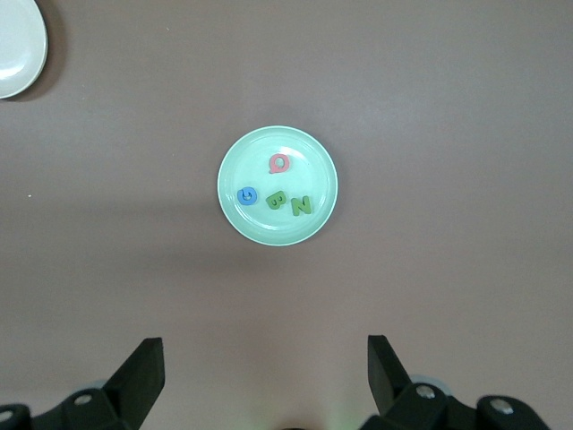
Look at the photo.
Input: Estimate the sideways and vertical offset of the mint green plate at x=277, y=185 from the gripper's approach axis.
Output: left by 0.003 meters / up by 0.062 meters
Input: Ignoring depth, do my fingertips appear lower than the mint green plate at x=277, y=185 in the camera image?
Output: yes
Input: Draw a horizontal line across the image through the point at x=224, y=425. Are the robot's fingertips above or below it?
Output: above
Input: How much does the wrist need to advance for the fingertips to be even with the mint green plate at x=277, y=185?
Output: ~0.437 meters
